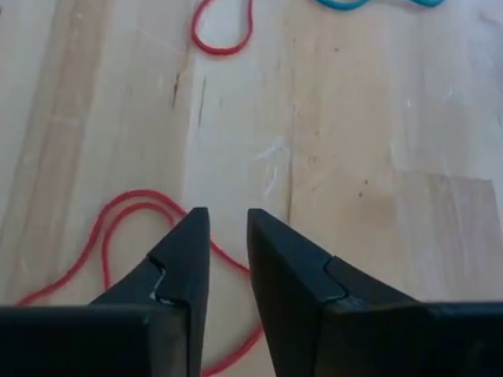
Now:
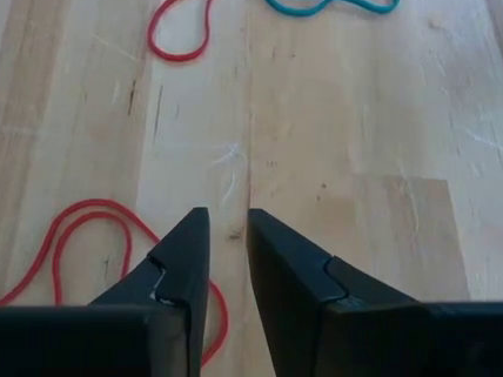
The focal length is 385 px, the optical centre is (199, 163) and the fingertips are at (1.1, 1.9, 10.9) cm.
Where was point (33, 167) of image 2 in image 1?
[82, 157]
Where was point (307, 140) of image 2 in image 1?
[349, 136]
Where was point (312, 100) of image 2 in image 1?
[355, 96]
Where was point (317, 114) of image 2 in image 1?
[361, 110]
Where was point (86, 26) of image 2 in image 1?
[130, 18]
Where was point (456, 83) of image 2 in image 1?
out of view
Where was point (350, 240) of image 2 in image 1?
[390, 237]
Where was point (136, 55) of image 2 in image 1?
[180, 49]
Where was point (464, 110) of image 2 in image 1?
out of view
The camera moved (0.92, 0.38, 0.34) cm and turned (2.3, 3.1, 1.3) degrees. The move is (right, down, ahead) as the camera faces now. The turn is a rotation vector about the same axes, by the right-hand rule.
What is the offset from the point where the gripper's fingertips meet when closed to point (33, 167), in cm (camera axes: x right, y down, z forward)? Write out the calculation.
Same point in image 1: (82, 157)
Lens distortion: small
Corrected for the turn = (82, 157) rotated by (-2.3, -3.1, -1.3) degrees = (59, 175)
Shift in x = 59 - 33 = 26 px
Pixels from centre = 59 - 199 = -140 px
Depth = (focal length * move right - pixels from centre * move ahead) / shift = (385 * 0.92 - (-140) * 0.34) / 26 = (354.2 - (-47.6)) / 26 = 401.8 / 26 = 15.5 cm
Right of the camera = (x - centre x) * depth / focal length = (33 - 199) * 15.5 / 385 = -6.7 cm
Down from the camera = (y - centre y) * depth / focal length = (167 - 163) * 15.5 / 385 = 0.2 cm
Offset = (right, down, depth) - fingertips = (-6.7, 0.2, 15.5) - (1.1, 1.9, 10.9) = (-7.8, -1.7, 4.6) cm
Would closing now pinch that exact spot? no
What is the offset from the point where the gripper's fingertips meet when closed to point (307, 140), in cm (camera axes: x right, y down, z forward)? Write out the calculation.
Same point in image 1: (349, 136)
Lens distortion: small
Corrected for the turn = (349, 136) rotated by (-2.3, -3.1, -1.3) degrees = (325, 149)
Shift in x = 325 - 307 = 18 px
Pixels from centre = 325 - 199 = 126 px
Depth = (focal length * move right - pixels from centre * move ahead) / shift = (385 * 0.92 - 126 * 0.34) / 18 = (354.2 - 42.84) / 18 = 311.36 / 18 = 17.3 cm
Right of the camera = (x - centre x) * depth / focal length = (307 - 199) * 17.3 / 385 = 4.9 cm
Down from the camera = (y - centre y) * depth / focal length = (140 - 163) * 17.3 / 385 = -1.0 cm
Offset = (right, down, depth) - fingertips = (4.9, -1.0, 17.3) - (1.1, 1.9, 10.9) = (3.8, -2.9, 6.4) cm
Would closing now pinch that exact spot? no
